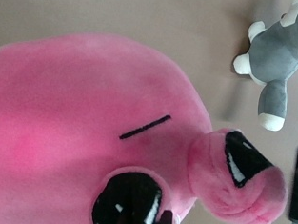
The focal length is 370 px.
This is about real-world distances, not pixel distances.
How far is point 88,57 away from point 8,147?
0.199ft

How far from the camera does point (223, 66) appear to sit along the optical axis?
0.707m

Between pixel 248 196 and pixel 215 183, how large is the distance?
0.67 inches

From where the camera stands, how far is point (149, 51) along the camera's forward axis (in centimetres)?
21.6

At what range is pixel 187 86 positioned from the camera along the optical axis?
0.671 ft

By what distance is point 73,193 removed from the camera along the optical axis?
179 mm

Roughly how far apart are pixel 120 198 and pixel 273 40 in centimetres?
59.1

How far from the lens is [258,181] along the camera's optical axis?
15.4 cm

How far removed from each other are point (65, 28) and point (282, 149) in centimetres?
66.9

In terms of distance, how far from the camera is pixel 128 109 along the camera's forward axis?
0.190 meters

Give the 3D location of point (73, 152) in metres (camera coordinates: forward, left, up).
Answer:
(0.181, 0.036, -0.019)

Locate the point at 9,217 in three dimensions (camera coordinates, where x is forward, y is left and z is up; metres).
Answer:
(0.178, 0.065, -0.050)

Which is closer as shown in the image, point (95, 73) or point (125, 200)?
point (125, 200)

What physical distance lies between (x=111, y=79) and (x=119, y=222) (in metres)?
0.077

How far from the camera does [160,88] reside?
0.651 ft

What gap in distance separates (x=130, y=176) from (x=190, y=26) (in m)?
0.500

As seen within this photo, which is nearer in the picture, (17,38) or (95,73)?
(95,73)

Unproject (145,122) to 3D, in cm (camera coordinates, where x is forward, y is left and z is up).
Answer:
(18.9, 0.2, -0.5)

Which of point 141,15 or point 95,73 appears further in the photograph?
point 141,15

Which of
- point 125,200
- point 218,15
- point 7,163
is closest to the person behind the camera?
point 125,200

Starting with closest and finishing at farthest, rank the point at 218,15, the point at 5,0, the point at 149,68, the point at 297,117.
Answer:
the point at 149,68 → the point at 5,0 → the point at 218,15 → the point at 297,117

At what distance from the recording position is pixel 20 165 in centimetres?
17.9

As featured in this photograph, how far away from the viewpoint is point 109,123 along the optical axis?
186mm
